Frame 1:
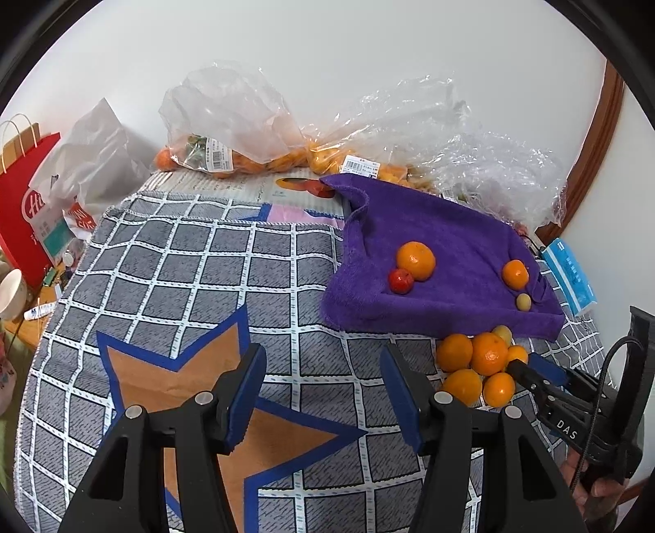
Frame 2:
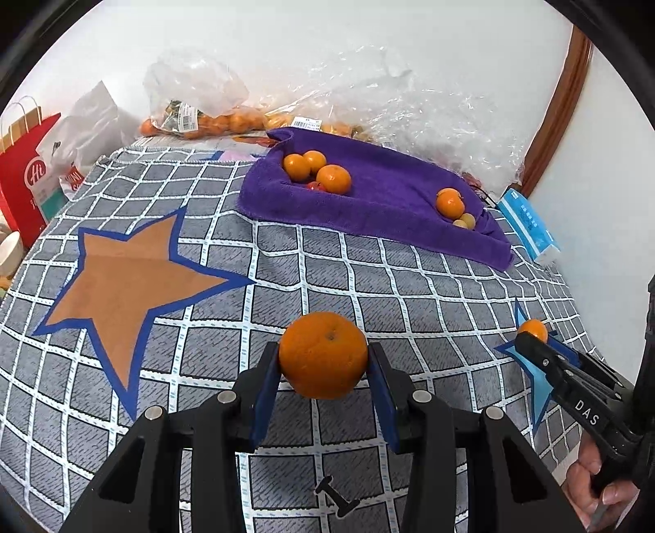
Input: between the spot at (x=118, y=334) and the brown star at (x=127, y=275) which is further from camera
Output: the brown star at (x=127, y=275)
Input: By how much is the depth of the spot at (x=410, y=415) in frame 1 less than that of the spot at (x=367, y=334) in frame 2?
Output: 109 mm
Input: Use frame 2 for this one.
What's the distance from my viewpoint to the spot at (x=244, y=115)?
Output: 373 mm
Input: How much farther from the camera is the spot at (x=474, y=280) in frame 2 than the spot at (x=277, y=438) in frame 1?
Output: 131 mm
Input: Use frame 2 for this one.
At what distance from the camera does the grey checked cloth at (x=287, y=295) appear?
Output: 185 mm
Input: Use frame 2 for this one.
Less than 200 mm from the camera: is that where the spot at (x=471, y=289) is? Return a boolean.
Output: false
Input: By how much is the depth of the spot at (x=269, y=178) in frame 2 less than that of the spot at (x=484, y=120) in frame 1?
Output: 140 mm
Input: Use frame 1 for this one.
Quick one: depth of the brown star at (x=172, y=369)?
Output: 142 mm
